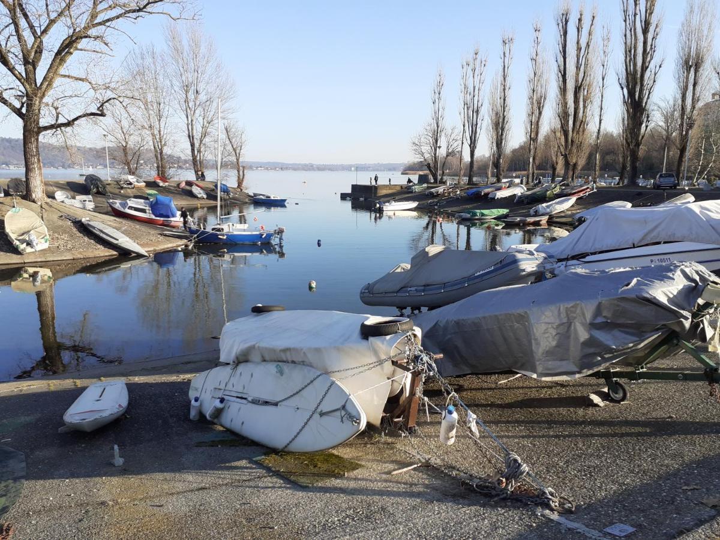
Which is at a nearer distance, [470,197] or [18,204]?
[18,204]

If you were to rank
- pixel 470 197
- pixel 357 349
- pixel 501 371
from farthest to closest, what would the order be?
pixel 470 197
pixel 501 371
pixel 357 349

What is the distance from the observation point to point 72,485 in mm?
6992

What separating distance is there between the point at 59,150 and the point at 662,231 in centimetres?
3249

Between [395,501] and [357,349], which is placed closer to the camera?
[395,501]

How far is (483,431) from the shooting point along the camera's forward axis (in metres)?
8.24

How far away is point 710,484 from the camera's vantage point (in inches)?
245

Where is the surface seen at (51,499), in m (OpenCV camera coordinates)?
(-3.56, 2.65, 6.61)

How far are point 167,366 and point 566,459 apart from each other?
9474mm

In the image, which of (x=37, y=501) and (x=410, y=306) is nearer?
(x=37, y=501)

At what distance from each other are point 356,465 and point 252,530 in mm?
1839

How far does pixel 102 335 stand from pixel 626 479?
49.7ft

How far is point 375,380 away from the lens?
7.66 metres

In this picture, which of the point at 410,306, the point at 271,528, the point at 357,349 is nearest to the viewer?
the point at 271,528

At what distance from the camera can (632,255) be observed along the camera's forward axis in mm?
14445

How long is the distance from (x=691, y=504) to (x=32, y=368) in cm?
1406

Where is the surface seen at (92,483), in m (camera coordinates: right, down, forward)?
(-3.29, 2.62, 7.02)

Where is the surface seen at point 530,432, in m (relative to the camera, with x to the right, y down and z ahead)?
(2.45, 2.33, 8.20)

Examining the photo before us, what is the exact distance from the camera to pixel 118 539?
18.7 feet

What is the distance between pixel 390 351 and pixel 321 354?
0.99 meters

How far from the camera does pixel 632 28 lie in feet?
164

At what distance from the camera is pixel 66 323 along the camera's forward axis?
18375 mm

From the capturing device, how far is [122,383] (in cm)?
1004
